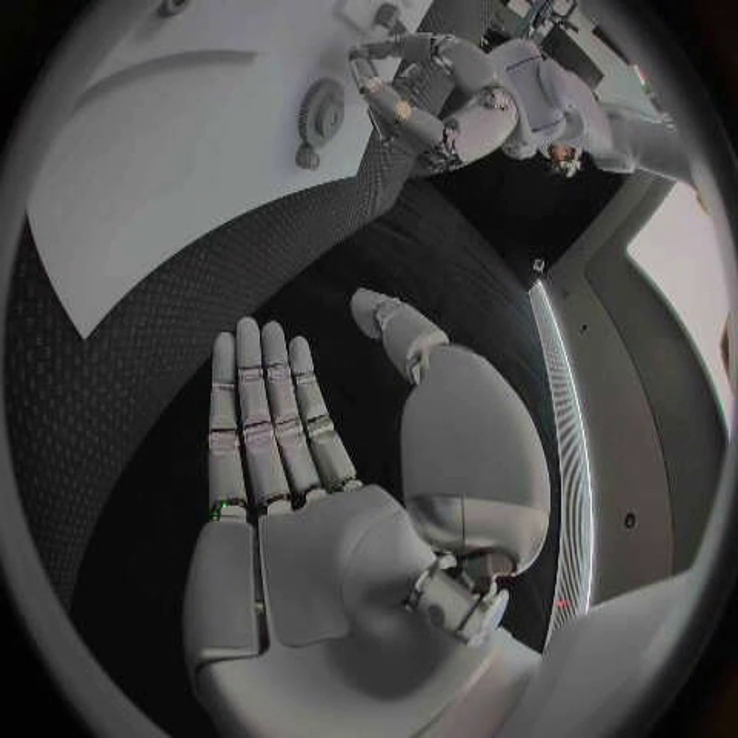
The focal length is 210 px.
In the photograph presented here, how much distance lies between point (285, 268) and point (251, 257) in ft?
0.29

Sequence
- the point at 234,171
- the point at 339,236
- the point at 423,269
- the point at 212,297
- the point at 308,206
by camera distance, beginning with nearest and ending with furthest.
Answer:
the point at 234,171, the point at 212,297, the point at 308,206, the point at 339,236, the point at 423,269

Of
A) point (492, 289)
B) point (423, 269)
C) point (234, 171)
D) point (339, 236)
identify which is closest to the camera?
point (234, 171)

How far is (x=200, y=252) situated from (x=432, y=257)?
1510mm

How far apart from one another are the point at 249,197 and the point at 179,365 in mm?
164

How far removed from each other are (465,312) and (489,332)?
0.23m

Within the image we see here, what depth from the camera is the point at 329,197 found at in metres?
0.29

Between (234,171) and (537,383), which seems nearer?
(234,171)

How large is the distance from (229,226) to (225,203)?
0.03 meters

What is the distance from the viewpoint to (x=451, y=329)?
1.08 metres

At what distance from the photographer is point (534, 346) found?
5.207 feet

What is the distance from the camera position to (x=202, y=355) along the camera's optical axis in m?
0.21

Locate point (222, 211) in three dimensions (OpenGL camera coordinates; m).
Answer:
(-0.123, 0.109, -0.134)

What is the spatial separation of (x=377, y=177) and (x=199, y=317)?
1.418ft

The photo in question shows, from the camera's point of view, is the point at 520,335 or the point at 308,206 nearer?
the point at 308,206

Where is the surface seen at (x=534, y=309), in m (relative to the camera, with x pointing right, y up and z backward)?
(2.166, 0.589, -2.059)

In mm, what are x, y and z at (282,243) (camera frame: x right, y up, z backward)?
(-114, 139, -255)

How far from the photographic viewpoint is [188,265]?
13.3cm

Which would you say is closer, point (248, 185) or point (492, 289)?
point (248, 185)

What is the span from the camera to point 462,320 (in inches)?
46.18

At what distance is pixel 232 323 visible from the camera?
0.25 metres

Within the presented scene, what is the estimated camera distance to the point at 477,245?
76.04 inches

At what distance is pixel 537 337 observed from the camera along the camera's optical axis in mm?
1730
